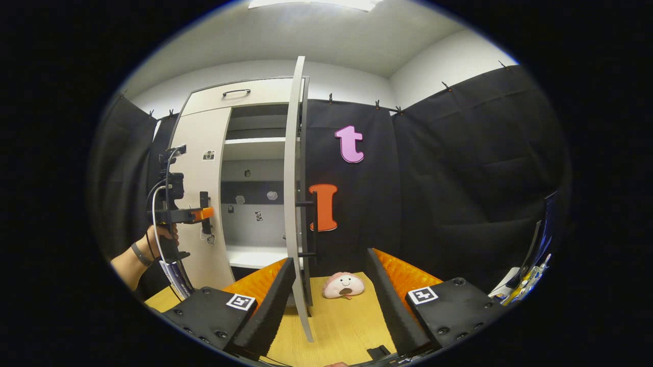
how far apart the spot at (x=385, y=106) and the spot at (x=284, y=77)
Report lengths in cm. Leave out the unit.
98.1
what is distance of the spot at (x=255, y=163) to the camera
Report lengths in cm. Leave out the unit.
71.5
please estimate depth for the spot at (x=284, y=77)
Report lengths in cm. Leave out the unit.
49.7
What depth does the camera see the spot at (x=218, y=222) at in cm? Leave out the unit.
41.4
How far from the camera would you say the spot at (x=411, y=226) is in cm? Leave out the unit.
95.5
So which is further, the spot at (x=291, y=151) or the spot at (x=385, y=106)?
spot at (x=385, y=106)
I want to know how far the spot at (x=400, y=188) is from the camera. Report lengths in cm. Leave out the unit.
104.4
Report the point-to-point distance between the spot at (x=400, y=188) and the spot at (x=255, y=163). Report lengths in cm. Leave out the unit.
90.9
